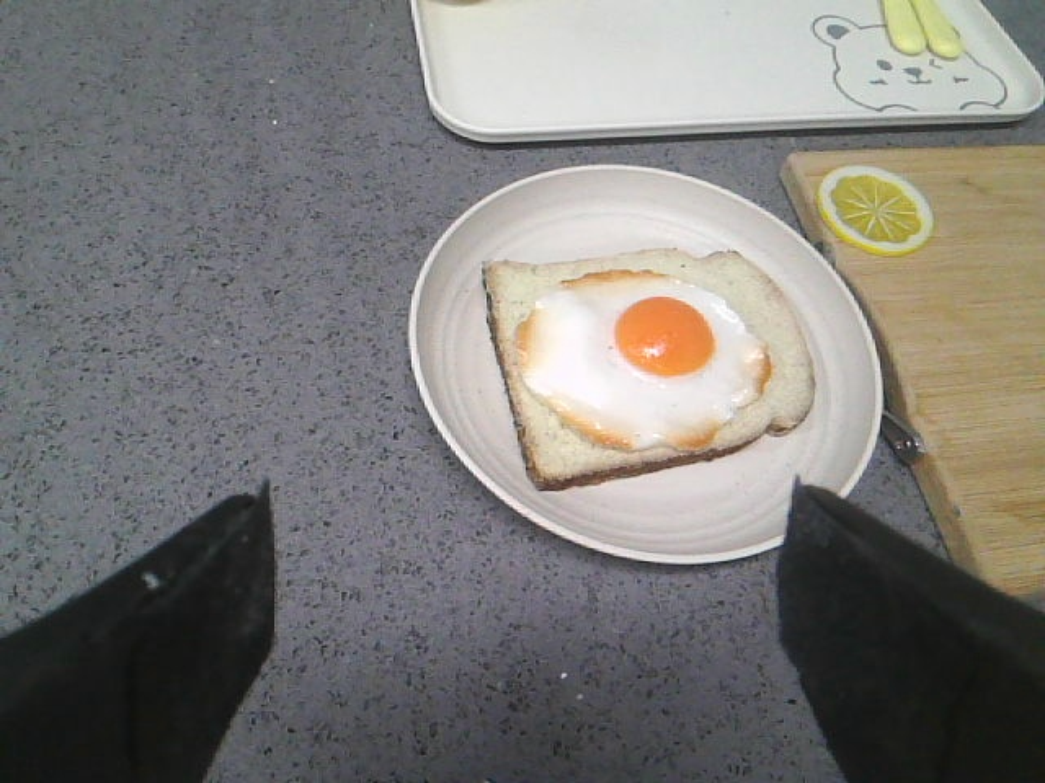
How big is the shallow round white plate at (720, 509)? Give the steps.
True size: about 19.6 cm
Opposite edges: (415, 287), (874, 440)
Size in the image = sqrt((874 - 415)^2 + (440 - 287)^2) = 484 px
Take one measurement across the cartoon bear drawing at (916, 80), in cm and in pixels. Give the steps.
True size: about 10.0 cm
Opposite edges: (834, 52), (994, 107)
Size in the image = sqrt((994 - 834)^2 + (107 - 52)^2) = 169 px
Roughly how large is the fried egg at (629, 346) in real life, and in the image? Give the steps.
True size: about 8.9 cm
Opposite edges: (565, 282), (716, 433)
Size in the image = sqrt((716 - 565)^2 + (433 - 282)^2) = 214 px
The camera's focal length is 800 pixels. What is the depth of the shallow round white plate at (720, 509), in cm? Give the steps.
Distance from the camera = focal length * true size / size in the image = 800 * 19.6 / 484 = 32.4 cm
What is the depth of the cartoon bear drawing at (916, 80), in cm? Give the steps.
Distance from the camera = focal length * true size / size in the image = 800 * 10.0 / 169 = 47.3 cm
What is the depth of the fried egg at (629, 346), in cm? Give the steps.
Distance from the camera = focal length * true size / size in the image = 800 * 8.9 / 214 = 33.3 cm
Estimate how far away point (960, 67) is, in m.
0.502
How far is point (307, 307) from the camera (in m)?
0.352
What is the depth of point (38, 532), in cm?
28.6
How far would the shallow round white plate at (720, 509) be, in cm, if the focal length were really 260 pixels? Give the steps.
Distance from the camera = focal length * true size / size in the image = 260 * 19.6 / 484 = 10.5 cm
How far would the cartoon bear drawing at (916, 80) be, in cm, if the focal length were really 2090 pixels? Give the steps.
Distance from the camera = focal length * true size / size in the image = 2090 * 10.0 / 169 = 123.7 cm
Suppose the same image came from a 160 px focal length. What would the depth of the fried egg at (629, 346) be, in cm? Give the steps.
Distance from the camera = focal length * true size / size in the image = 160 * 8.9 / 214 = 6.7 cm
